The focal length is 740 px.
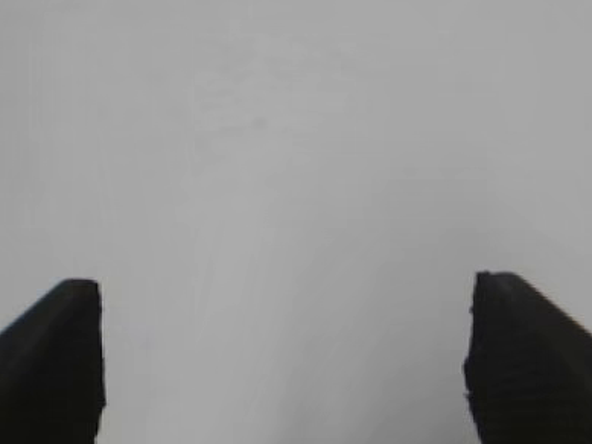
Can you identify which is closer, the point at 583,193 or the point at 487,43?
the point at 583,193

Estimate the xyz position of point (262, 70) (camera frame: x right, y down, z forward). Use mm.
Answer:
(-22, -97, 474)

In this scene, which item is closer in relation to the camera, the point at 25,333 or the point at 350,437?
the point at 25,333

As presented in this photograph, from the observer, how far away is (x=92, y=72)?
0.475 meters

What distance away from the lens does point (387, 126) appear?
0.449 meters

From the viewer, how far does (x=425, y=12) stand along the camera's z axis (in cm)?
50.0

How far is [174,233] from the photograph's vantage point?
0.411m

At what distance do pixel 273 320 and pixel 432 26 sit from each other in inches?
9.28

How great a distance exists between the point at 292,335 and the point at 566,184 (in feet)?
0.590

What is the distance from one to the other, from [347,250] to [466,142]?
0.104m

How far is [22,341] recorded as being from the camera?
0.316 feet

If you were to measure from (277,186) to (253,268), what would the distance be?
54 millimetres

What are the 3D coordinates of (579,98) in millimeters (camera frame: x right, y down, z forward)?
(175, -77, 459)

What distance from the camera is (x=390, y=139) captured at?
0.444 metres

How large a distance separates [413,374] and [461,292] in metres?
0.052

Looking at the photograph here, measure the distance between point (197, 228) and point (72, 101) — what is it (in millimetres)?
127

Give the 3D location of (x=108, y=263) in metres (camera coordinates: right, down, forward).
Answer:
(-0.100, 0.022, 0.402)

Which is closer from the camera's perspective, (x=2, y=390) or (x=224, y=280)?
(x=2, y=390)

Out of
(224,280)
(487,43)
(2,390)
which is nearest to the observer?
(2,390)

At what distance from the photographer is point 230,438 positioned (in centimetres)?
35.3

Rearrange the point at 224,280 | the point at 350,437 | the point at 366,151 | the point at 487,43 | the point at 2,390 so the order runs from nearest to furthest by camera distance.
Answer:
1. the point at 2,390
2. the point at 350,437
3. the point at 224,280
4. the point at 366,151
5. the point at 487,43

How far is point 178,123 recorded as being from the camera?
0.452 meters

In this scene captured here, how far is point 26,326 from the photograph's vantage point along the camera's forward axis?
100 mm
